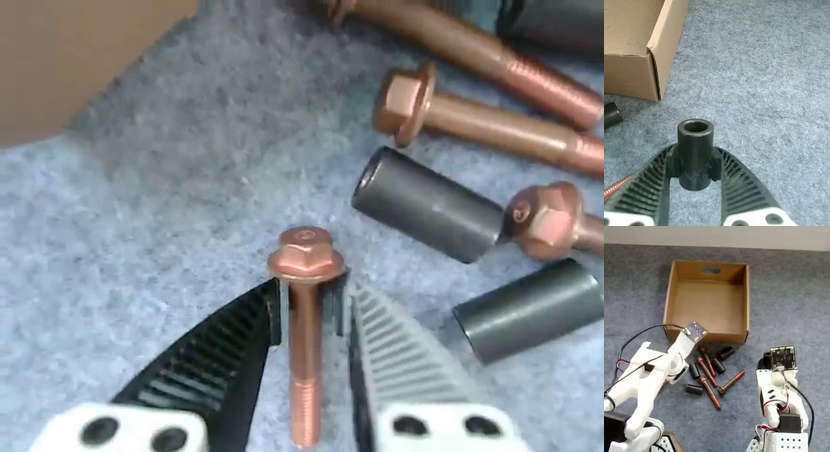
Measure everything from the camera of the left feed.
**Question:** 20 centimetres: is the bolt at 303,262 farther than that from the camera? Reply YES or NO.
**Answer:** NO

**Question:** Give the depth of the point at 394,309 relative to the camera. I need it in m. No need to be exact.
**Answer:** 0.10 metres

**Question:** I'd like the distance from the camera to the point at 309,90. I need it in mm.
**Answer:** 103 millimetres

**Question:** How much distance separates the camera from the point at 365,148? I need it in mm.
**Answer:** 107 millimetres

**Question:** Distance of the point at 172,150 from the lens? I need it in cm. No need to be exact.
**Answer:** 11 centimetres

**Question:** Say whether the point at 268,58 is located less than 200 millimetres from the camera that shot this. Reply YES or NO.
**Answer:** YES

